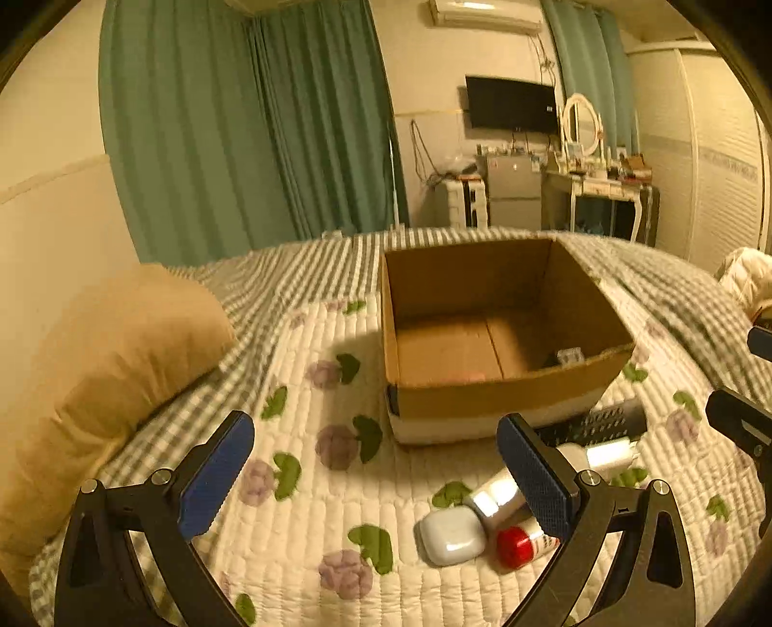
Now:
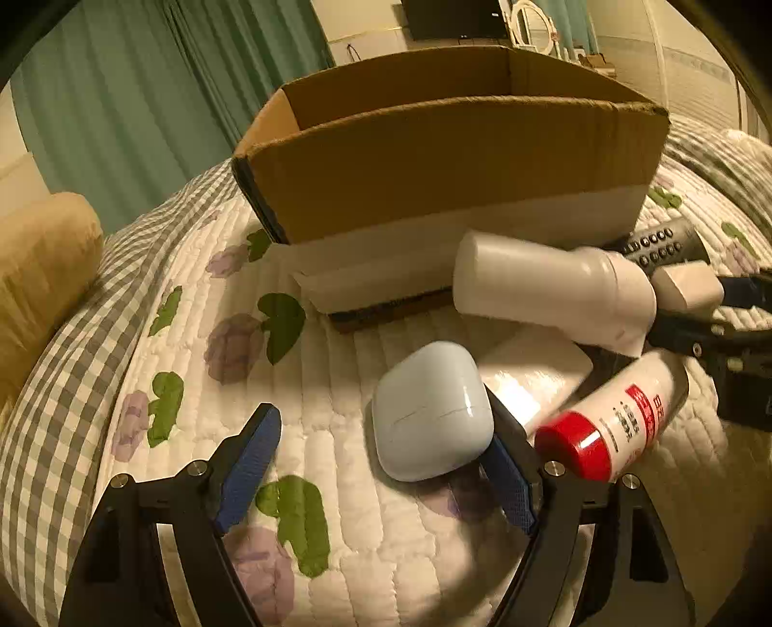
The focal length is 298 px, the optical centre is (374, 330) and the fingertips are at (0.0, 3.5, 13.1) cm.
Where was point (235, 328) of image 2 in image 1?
[337, 433]
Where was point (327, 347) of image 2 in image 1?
[394, 457]
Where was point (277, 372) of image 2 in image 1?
[366, 468]
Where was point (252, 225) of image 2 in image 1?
[338, 346]
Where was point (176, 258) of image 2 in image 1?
[274, 353]
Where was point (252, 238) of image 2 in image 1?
[341, 359]
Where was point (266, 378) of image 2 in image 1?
[360, 471]
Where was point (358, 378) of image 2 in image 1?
[411, 478]
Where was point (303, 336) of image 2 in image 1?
[381, 448]
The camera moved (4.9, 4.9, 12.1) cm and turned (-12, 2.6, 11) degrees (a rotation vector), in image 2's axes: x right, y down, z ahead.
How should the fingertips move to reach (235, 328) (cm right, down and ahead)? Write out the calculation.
Match in image 1: (337, 433)
Lens distortion: too large to triangulate
Depth: about 16.5 cm
Right of the camera: about -8.3 cm
Down from the camera: about -0.1 cm
Offset = (right, down, depth) - fingertips = (-8.3, -0.1, 16.5) - (0.0, 3.5, 13.1) = (-8.3, -3.6, 3.4) cm
Would closing now pinch that exact spot? no
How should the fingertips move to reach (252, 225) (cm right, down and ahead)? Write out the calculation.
Match in image 1: (338, 346)
Lens distortion: too large to triangulate
Depth: about 24.8 cm
Right of the camera: about -11.3 cm
Down from the camera: about -9.7 cm
Offset = (right, down, depth) - fingertips = (-11.3, -9.7, 24.8) - (0.0, 3.5, 13.1) = (-11.3, -13.2, 11.7) cm
Would closing now pinch that exact spot? no
